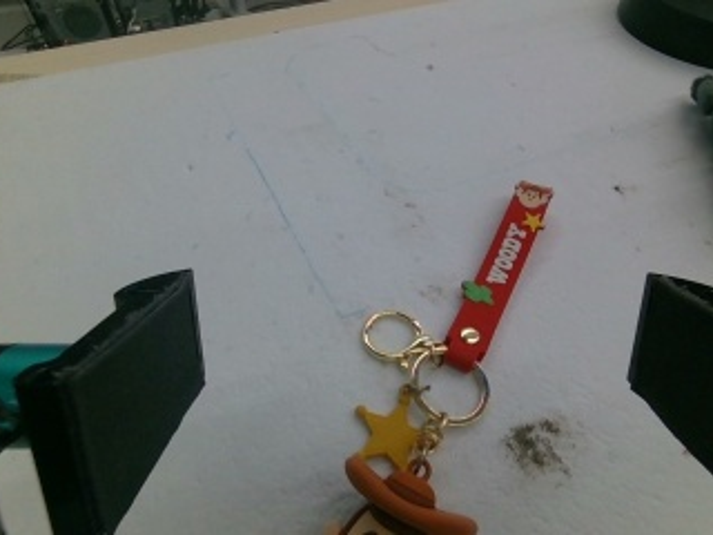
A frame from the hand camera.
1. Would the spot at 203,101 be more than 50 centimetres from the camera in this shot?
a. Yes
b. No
b.
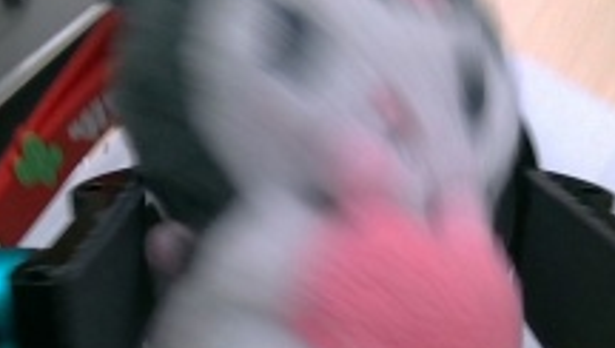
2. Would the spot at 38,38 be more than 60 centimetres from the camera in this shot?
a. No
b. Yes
b.
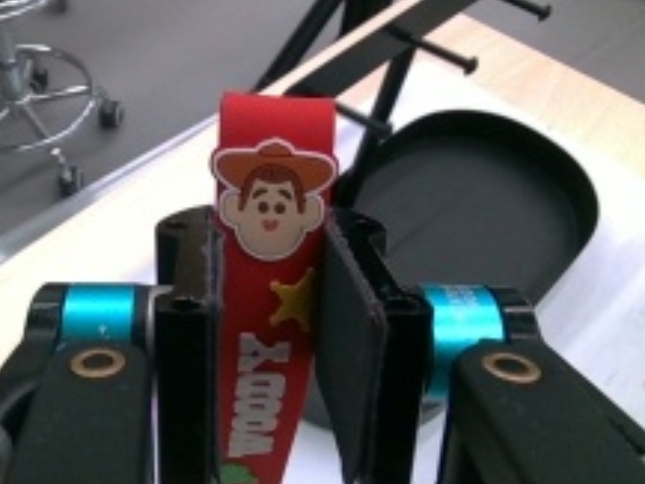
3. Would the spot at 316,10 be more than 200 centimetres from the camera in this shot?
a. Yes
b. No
b.
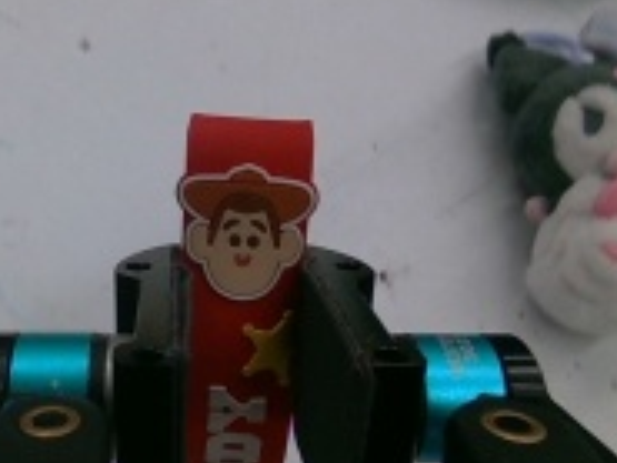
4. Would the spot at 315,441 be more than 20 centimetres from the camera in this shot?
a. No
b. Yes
a.
